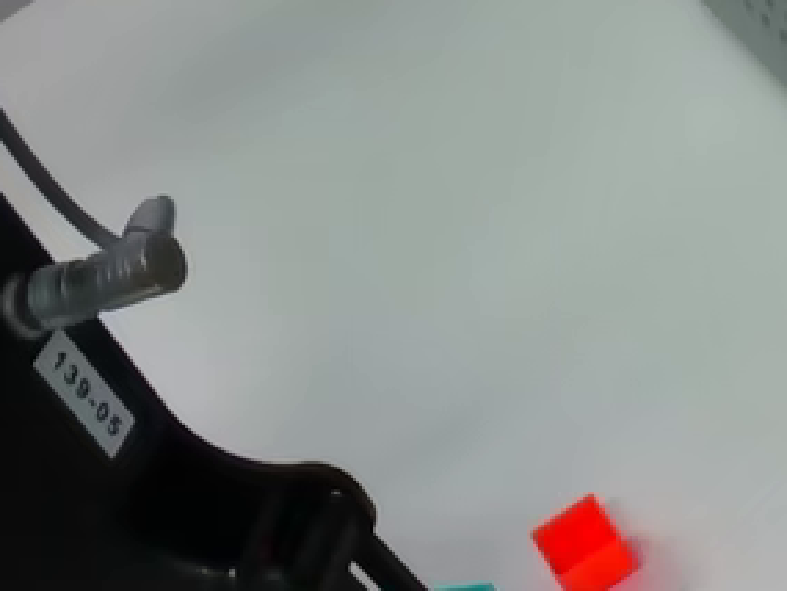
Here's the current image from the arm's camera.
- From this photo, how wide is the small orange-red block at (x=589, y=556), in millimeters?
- 15 millimeters
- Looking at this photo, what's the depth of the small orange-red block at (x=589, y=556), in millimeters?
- 331 millimeters
